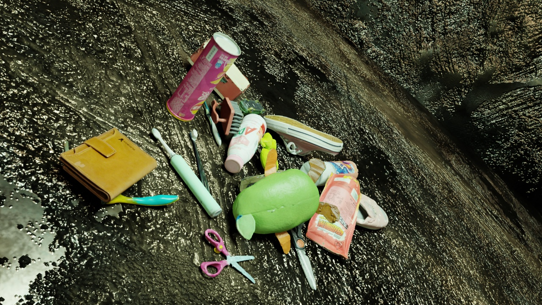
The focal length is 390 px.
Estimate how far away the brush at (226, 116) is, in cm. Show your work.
Opposite edges: (227, 97), (227, 135)
Actual size parallel to the image plane: about 9.4 cm
Apparent size = 135 - 97 = 38 px
Distance = focal length * actual size / apparent size = 390 * 9.4 / 38 = 96.5 cm
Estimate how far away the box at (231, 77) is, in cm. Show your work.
Opposite edges: (198, 48), (239, 95)
Actual size parallel to the image plane: about 17.2 cm
Apparent size = sqrt((239 - 198)^2 + (95 - 48)^2) = 62 px
Distance = focal length * actual size / apparent size = 390 * 17.2 / 62 = 108.2 cm
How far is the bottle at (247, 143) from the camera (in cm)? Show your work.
Opposite edges: (258, 114), (230, 172)
Actual size parallel to the image plane: about 15.6 cm
Apparent size = sqrt((258 - 230)^2 + (172 - 114)^2) = 64 px
Distance = focal length * actual size / apparent size = 390 * 15.6 / 64 = 95.1 cm
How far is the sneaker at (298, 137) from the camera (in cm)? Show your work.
Opposite edges: (263, 117), (340, 150)
Actual size parallel to the image plane: about 24.2 cm
Apparent size = sqrt((340 - 263)^2 + (150 - 117)^2) = 84 px
Distance = focal length * actual size / apparent size = 390 * 24.2 / 84 = 112.4 cm
